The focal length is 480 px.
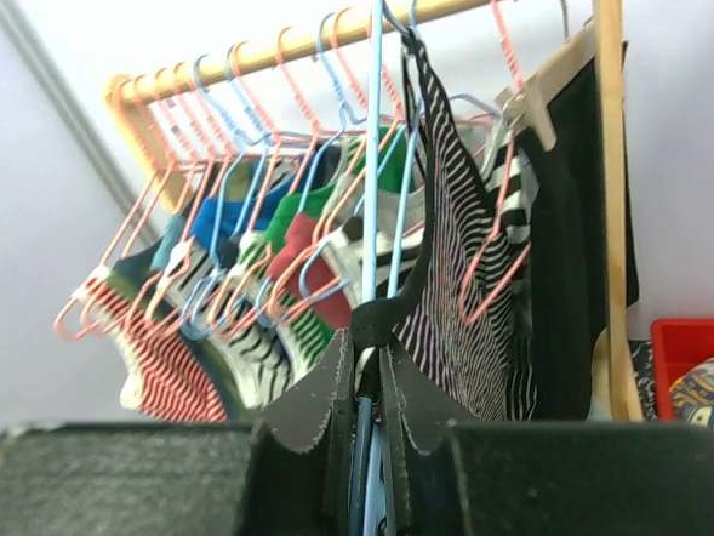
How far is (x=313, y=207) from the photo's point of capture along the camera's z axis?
0.475 meters

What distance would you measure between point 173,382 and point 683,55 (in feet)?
2.266

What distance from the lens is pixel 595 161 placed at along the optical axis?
45.4cm

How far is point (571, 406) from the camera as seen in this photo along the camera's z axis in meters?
0.485

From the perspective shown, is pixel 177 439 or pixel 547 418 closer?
pixel 177 439

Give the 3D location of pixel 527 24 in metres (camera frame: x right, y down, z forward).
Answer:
(0.189, -0.268, 0.520)

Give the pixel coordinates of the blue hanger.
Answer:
[375, 166]

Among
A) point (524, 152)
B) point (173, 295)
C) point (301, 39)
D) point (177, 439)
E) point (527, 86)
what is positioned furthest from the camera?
point (173, 295)

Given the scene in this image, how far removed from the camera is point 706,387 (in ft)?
1.871

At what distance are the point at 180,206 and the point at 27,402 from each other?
50.0 centimetres

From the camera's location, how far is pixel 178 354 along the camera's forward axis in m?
0.594

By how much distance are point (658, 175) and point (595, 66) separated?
0.235m

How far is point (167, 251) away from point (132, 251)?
0.539 m

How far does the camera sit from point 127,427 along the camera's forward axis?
34 millimetres

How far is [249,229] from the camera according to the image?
0.481 meters

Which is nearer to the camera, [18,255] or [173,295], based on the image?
[173,295]

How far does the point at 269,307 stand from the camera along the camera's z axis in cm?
47.0

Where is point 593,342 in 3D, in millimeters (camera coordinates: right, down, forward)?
(275, 87, 539)
